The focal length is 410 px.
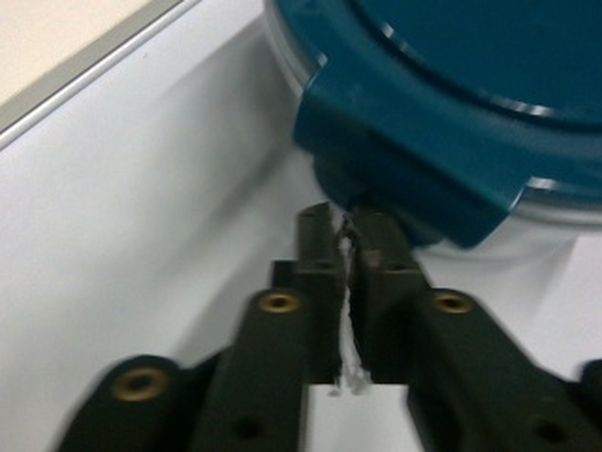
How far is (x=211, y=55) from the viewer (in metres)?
0.18

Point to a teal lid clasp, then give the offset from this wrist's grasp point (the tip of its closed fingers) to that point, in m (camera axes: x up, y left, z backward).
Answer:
[394,174], offset (0.018, -0.009, 0.031)

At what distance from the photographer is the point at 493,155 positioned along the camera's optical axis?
77 millimetres

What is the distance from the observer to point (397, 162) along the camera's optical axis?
80mm

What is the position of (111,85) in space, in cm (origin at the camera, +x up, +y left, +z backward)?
(5.8, 7.9, -17.0)

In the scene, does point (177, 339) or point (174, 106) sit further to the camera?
point (174, 106)

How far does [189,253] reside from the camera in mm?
140

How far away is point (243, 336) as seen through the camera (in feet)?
0.21

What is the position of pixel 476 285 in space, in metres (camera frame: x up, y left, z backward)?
(-0.021, -0.063, -0.145)

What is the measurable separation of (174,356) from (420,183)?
90mm

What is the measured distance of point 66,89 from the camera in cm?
16.2

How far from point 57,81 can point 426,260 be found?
0.15 m

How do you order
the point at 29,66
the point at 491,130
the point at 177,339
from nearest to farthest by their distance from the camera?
1. the point at 491,130
2. the point at 177,339
3. the point at 29,66

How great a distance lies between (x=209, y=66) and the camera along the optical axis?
0.18 metres

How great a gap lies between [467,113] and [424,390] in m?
0.06

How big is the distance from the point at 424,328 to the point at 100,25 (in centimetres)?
17.4

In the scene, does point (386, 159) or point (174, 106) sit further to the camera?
point (174, 106)

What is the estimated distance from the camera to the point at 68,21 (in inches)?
6.53
